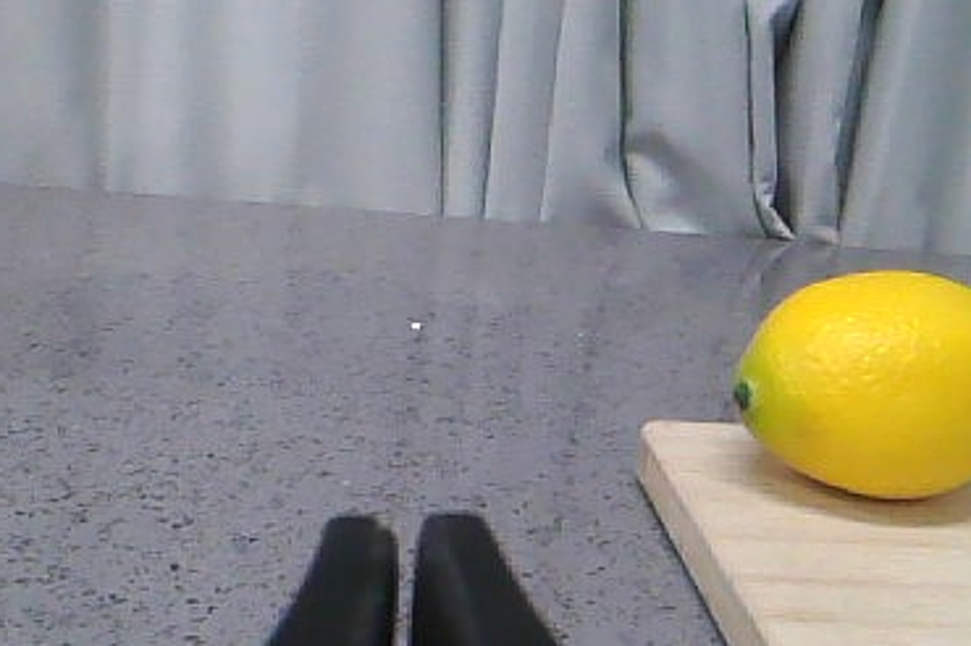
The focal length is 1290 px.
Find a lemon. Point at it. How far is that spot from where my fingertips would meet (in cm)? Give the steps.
Where the fingertips would meet: at (403, 607), depth ≈ 11.6 cm
Lemon: at (888, 382), depth ≈ 35.6 cm
Forward = object depth − fingertip depth = 35.6 − 11.6 = 24.0 cm
Right of the fingertips ≈ 13.2 cm
Down from the fingertips ≈ 0.6 cm
Straight-line distance = √(forward² + right² + down²) = √(24.0² + 13.2² + 0.6²) = 27.4 cm
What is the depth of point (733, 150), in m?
0.738
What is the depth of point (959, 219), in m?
0.781
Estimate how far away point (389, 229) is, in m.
0.715
